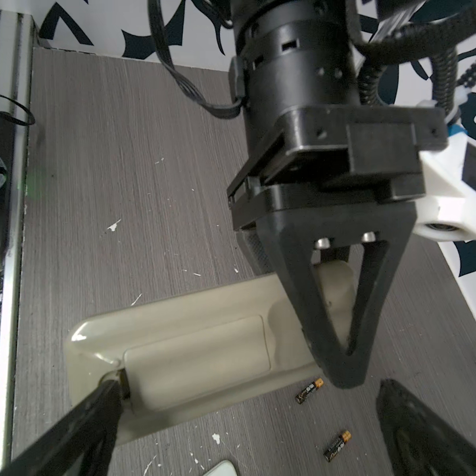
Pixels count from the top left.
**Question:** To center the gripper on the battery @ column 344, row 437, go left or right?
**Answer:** Right.

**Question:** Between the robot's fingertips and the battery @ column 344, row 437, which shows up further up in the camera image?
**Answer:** The robot's fingertips.

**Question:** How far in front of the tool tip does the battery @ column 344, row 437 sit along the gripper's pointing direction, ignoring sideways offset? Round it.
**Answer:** About 14 centimetres.

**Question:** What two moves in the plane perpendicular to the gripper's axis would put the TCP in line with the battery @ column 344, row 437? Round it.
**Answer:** Right by 12 centimetres, then down by 28 centimetres.

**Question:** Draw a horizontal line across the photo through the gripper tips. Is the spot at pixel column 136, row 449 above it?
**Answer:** No.

